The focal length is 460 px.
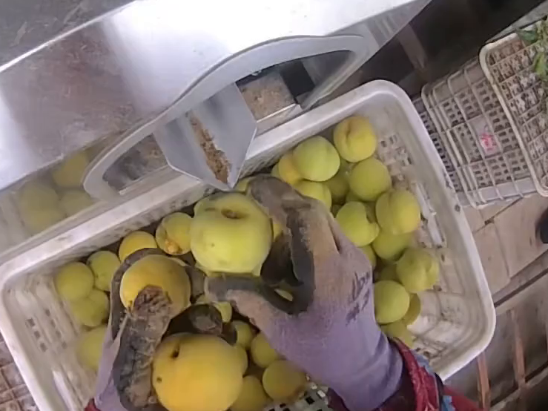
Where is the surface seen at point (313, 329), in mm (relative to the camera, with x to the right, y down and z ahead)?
(27, 77, 281)

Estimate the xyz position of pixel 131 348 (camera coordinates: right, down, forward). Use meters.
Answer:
(-0.090, 0.094, 0.278)

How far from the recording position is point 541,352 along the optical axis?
4.956 ft

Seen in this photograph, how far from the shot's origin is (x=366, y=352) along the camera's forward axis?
30.1 cm

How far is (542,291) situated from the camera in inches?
59.48

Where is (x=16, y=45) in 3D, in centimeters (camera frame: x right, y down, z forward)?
(-9.2, -6.1, 14.2)

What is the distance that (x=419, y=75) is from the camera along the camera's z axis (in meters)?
1.163

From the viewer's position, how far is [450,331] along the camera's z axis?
0.577 m

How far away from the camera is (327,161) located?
0.598m

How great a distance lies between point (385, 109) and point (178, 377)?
1.339 ft

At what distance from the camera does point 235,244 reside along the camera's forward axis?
281mm

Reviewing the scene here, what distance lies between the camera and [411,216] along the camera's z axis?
57.7cm

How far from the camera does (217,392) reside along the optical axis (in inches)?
11.55
